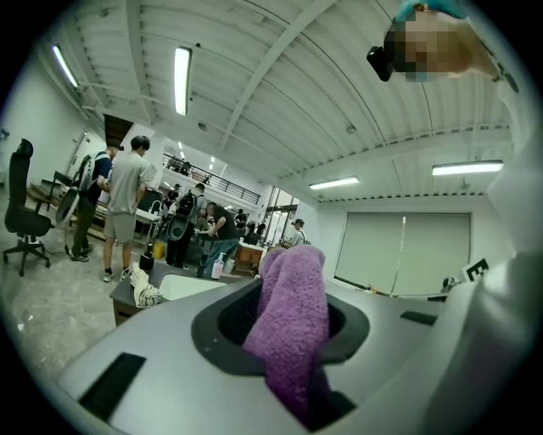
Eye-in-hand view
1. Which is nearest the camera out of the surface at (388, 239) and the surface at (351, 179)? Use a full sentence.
Between the surface at (388, 239) and the surface at (351, 179), the one more in the foreground is the surface at (351, 179).
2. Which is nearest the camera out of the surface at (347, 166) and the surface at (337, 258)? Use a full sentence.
Between the surface at (347, 166) and the surface at (337, 258), the one more in the foreground is the surface at (347, 166).
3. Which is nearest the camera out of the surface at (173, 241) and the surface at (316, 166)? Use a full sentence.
Between the surface at (173, 241) and the surface at (316, 166), the one more in the foreground is the surface at (173, 241).
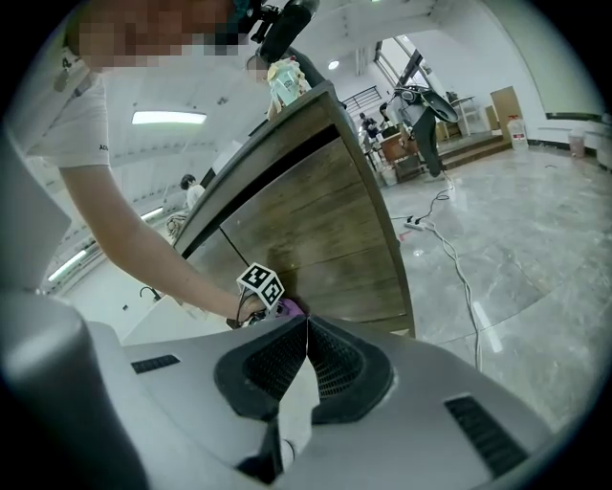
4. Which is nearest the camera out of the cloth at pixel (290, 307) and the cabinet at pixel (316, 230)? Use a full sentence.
Between the cloth at pixel (290, 307) and the cabinet at pixel (316, 230), the one more in the foreground is the cabinet.
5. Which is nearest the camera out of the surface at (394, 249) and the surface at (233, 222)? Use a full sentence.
Between the surface at (394, 249) and the surface at (233, 222), the one more in the foreground is the surface at (394, 249).
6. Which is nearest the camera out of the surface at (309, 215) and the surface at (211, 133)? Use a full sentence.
Between the surface at (309, 215) and the surface at (211, 133), the one more in the foreground is the surface at (309, 215).
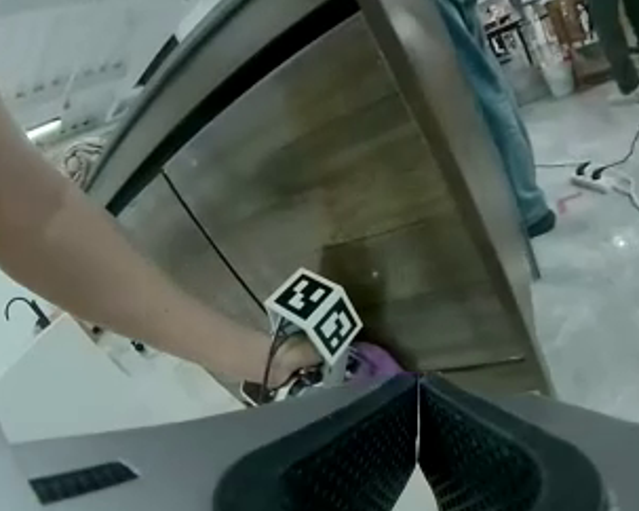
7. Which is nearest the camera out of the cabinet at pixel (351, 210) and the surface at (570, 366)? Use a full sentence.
Between the cabinet at pixel (351, 210) and the surface at (570, 366), the one more in the foreground is the cabinet at pixel (351, 210).
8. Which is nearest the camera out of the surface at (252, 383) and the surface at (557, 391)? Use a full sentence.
Between the surface at (252, 383) and the surface at (557, 391), the one more in the foreground is the surface at (252, 383).
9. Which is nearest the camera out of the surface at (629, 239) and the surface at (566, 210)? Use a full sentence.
Between the surface at (629, 239) and the surface at (566, 210), the one more in the foreground is the surface at (629, 239).
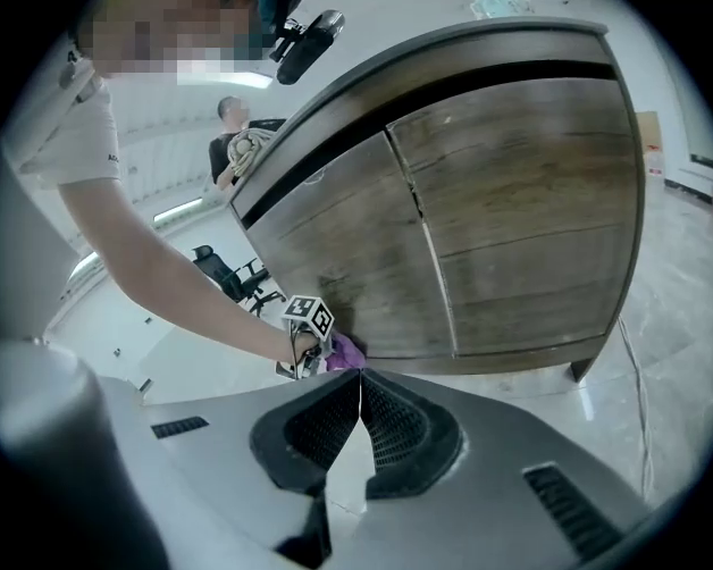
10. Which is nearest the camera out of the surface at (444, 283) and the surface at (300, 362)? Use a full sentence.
Between the surface at (444, 283) and the surface at (300, 362), the one more in the foreground is the surface at (444, 283).
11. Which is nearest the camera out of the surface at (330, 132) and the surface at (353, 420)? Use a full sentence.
Between the surface at (330, 132) and the surface at (353, 420), the one more in the foreground is the surface at (353, 420).
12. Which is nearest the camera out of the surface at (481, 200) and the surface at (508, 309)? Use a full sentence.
Between the surface at (481, 200) and the surface at (508, 309), the one more in the foreground is the surface at (481, 200).
